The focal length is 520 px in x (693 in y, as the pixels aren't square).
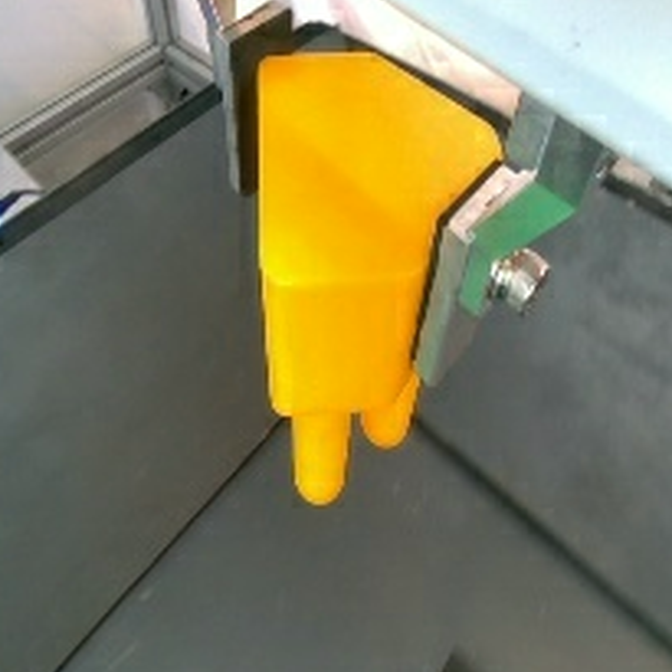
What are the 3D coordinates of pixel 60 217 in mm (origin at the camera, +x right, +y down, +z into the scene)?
(-204, -66, 370)

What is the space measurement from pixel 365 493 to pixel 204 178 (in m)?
0.246

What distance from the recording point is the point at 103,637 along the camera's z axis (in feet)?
1.238

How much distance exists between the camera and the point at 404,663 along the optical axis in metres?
0.376

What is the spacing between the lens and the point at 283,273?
0.115 meters

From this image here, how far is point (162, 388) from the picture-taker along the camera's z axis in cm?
40.9

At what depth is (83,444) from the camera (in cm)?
37.3

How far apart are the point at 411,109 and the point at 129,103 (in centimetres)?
84.8

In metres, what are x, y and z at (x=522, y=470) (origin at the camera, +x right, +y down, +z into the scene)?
(0.154, 0.083, 0.430)

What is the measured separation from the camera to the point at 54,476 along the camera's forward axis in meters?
0.361

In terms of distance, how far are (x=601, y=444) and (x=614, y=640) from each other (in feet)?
0.360

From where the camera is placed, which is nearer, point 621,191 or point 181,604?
point 181,604

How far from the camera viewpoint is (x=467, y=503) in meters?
0.442

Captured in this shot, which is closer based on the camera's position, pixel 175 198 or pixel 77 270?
pixel 77 270

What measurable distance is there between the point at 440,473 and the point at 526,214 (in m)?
0.376

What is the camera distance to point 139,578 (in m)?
0.396

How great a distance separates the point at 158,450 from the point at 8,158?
18.28 inches

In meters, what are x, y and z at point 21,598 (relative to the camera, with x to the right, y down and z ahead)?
(-0.224, 0.140, 0.347)

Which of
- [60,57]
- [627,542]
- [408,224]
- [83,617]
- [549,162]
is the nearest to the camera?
[549,162]

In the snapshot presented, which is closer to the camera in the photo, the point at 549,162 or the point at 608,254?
the point at 549,162

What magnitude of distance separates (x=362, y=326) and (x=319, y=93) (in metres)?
0.058

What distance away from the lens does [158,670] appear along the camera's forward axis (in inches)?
14.47

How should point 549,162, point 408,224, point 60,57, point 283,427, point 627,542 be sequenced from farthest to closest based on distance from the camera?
point 60,57, point 283,427, point 627,542, point 408,224, point 549,162
